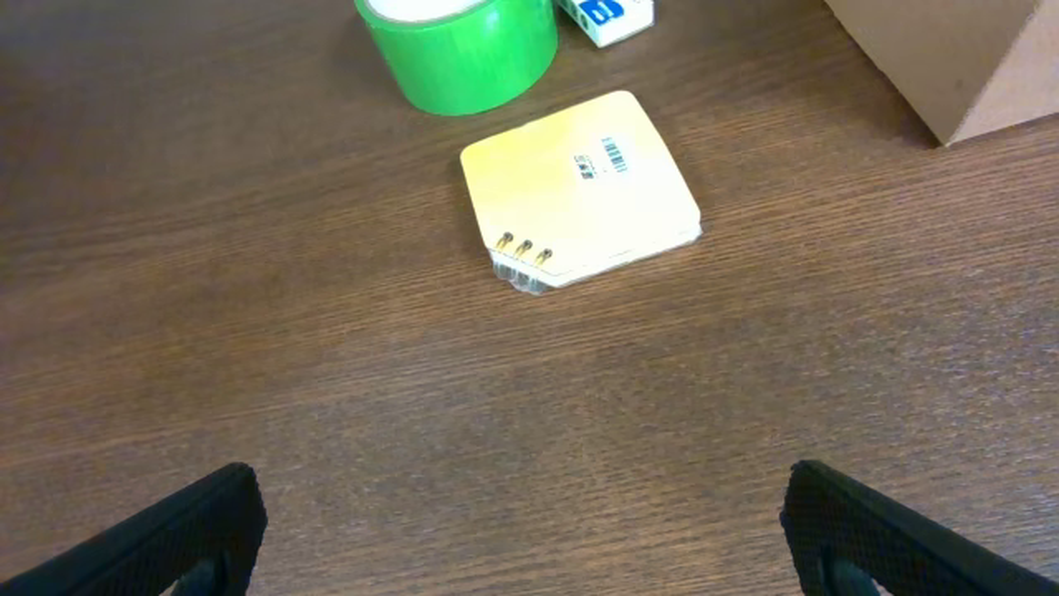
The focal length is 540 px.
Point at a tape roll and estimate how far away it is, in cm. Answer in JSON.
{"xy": [469, 48], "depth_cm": 23.2}
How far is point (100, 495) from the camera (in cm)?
21.2
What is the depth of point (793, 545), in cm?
9.4
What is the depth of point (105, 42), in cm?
37.7
